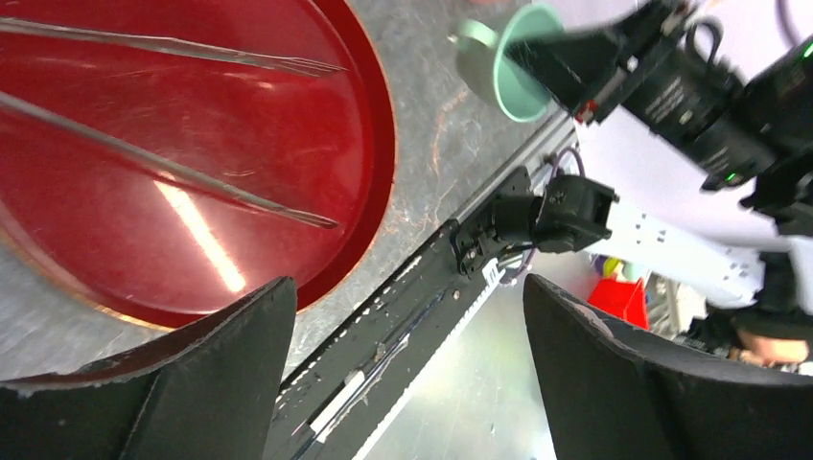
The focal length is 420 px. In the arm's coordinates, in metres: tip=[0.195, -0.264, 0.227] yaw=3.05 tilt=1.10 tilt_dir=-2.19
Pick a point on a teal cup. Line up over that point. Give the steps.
Teal cup: at (483, 72)
Going straight down, the gripper lands at: (203, 257)
Offset right in the picture ≈ 0.146 m
Offset up in the picture ≈ 0.134 m
Picture right, in the arm's axes = (cos(yaw), sin(yaw)) = (cos(3.05), sin(3.05)) = (-0.996, 0.091)
Picture up, in the arm's axes = (-sin(yaw), cos(yaw)) = (-0.091, -0.996)
Move = offset right · picture right + offset up · picture up = 0.146 · (-0.996, 0.091) + 0.134 · (-0.091, -0.996) = (-0.158, -0.120) m
Target = tip + move = (0.195, -0.264) + (-0.158, -0.120) = (0.037, -0.384) m
Length of the move = √((-0.158)² + (-0.120)²) = 0.198 m
Lined up before moving (within 0.02 m)? 0.198 ≥ 0.02, so no
